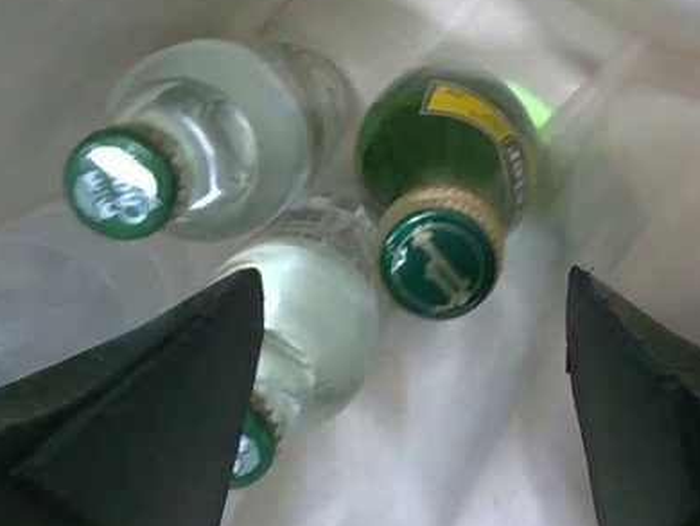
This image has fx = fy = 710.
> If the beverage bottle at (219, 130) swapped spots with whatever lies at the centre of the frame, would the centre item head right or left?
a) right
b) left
b
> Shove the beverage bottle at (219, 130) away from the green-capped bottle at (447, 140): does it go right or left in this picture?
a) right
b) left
b
